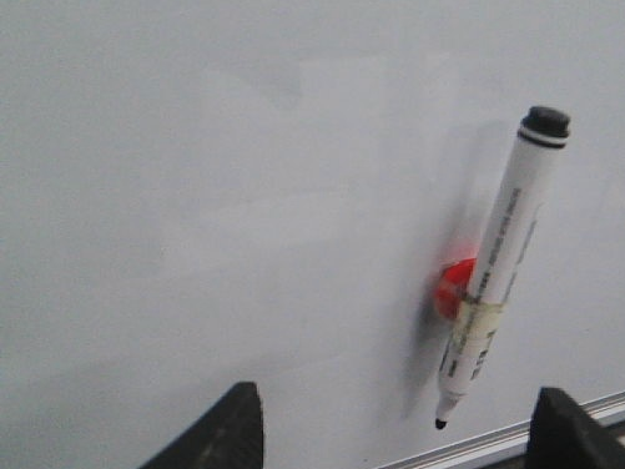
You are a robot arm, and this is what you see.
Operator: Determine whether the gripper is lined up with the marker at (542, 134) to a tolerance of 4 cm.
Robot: no
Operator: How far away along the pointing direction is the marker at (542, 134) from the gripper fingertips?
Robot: 9.1 cm
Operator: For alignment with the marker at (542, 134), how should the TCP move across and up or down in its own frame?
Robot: right 4.5 cm, up 4.0 cm
